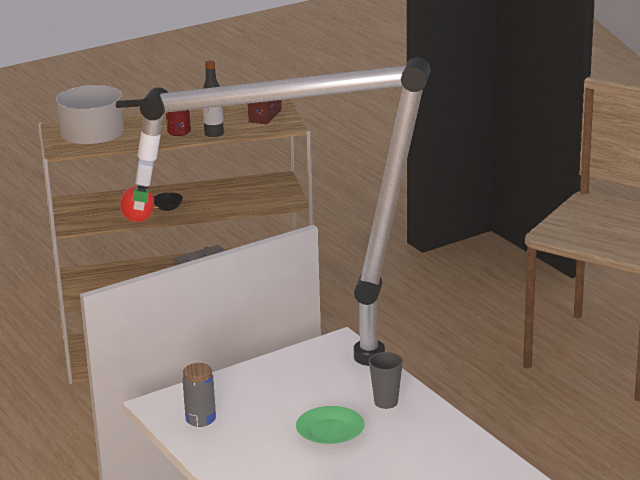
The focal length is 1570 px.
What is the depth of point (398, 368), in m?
3.483
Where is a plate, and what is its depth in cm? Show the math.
Position in the image: (330, 424)
Edges: (296, 425), (364, 425)
Size in the image = 364 - 296 = 68 px
Actual size ~ 14.9 cm
Depth = focal length * actual size / size in the image = 1570 * 14.9 / 68 = 344.0 cm
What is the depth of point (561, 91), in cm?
532.2
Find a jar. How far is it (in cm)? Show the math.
Position in the image: (199, 394)
Edges: (196, 363), (201, 426)
Size in the image = sqrt((201 - 196)**2 + (426 - 363)**2) = 63 px
Actual size ~ 14.1 cm
Depth = focal length * actual size / size in the image = 1570 * 14.1 / 63 = 351.4 cm
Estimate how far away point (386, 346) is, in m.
5.165
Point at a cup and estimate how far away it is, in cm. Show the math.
Position in the image: (385, 378)
Edges: (386, 352), (386, 408)
Size in the image = 408 - 352 = 56 px
Actual size ~ 12.5 cm
Depth = focal length * actual size / size in the image = 1570 * 12.5 / 56 = 350.4 cm
